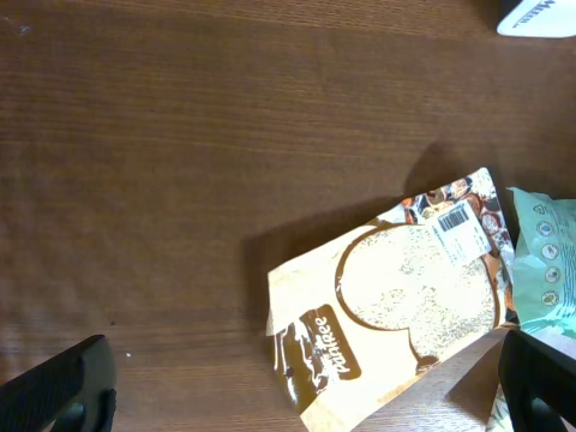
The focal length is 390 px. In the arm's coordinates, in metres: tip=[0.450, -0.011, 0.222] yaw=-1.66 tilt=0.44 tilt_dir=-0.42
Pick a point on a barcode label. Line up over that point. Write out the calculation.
Barcode label: at (456, 216)
Going straight down, the gripper lands at: (265, 246)
Error right in the picture ≈ 0.161 m
Error up in the picture ≈ 0.025 m
Picture right, in the arm's axes = (cos(yaw), sin(yaw)) = (cos(-1.66), sin(-1.66)) = (-0.089, -0.996)
Picture up, in the arm's axes = (-sin(yaw), cos(yaw)) = (0.996, -0.089)
Move = error right × picture right + error up × picture up = 0.161 × (-0.089, -0.996) + 0.025 × (0.996, -0.089) = (0.011, -0.163) m
Target = tip + move = (0.450, -0.011) + (0.011, -0.163) = (0.461, -0.174) m
Distance to move = √(0.011² + (-0.163)²) = 0.163 m
Already lined up (within 0.02 m)? 0.163 ≥ 0.02, so no
